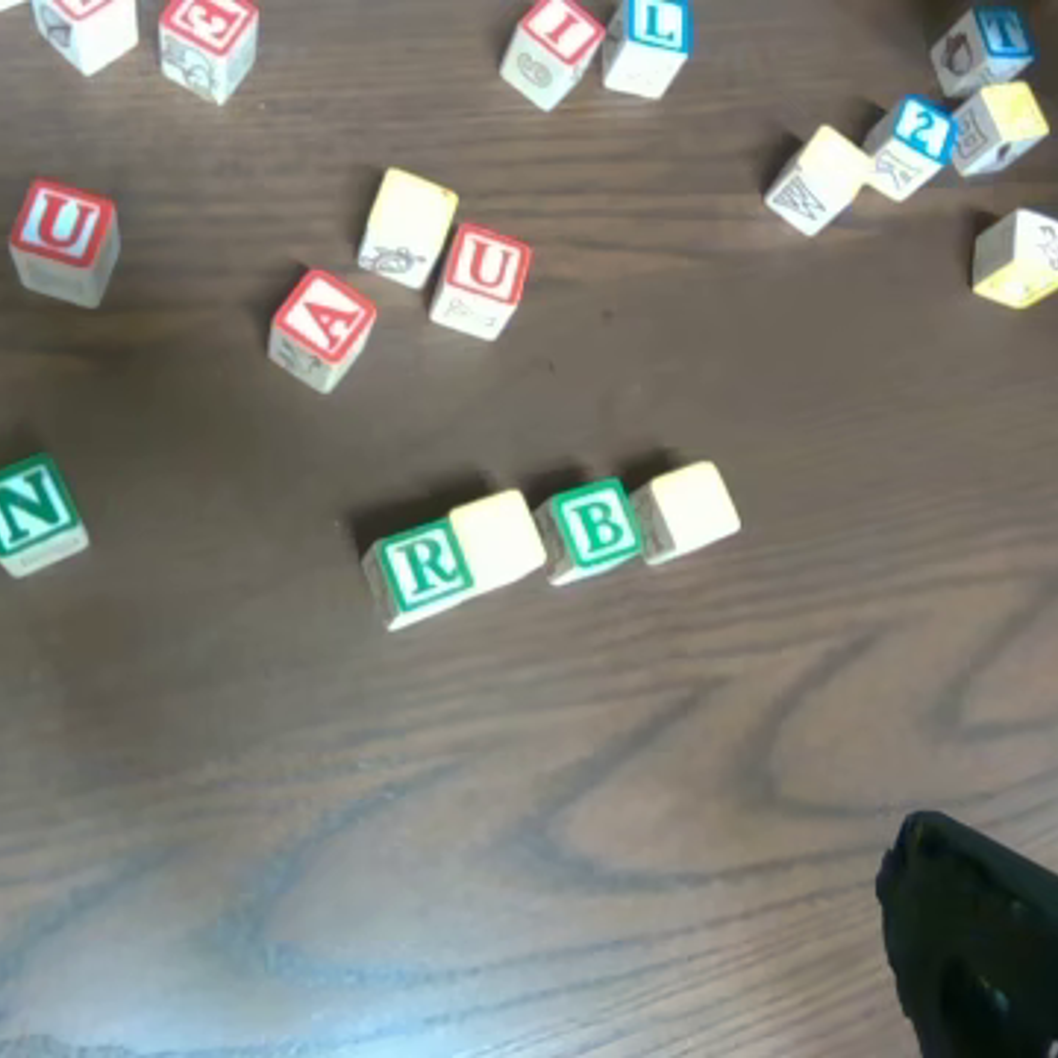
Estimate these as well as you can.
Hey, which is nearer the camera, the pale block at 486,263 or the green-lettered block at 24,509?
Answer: The pale block at 486,263 and the green-lettered block at 24,509 differ in depth, and the closer of them is the green-lettered block.
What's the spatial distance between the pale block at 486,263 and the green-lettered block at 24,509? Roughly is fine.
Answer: Measured point to point, the pale block at 486,263 and the green-lettered block at 24,509 are 20 cm apart.
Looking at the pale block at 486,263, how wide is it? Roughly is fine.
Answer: To fit around the pale block at 486,263, the fingers should spread 3 cm.
